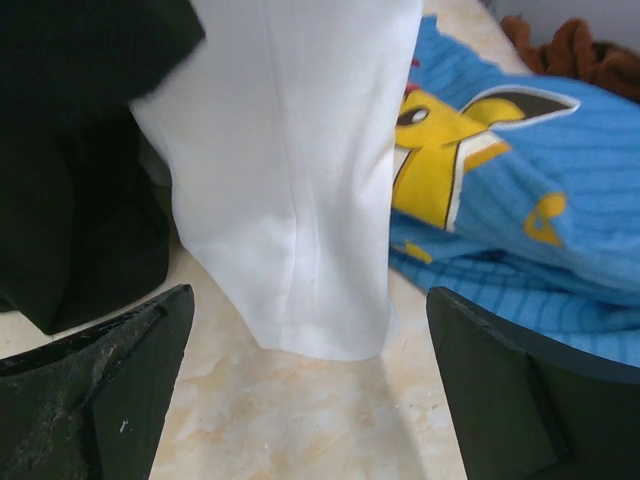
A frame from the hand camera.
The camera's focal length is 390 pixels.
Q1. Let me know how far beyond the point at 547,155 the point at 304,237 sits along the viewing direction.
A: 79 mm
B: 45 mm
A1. B

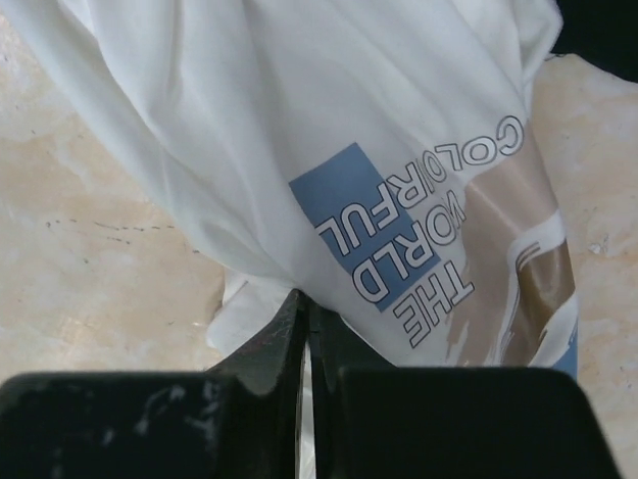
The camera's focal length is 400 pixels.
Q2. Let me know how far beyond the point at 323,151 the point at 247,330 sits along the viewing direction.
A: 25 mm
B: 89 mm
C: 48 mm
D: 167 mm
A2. C

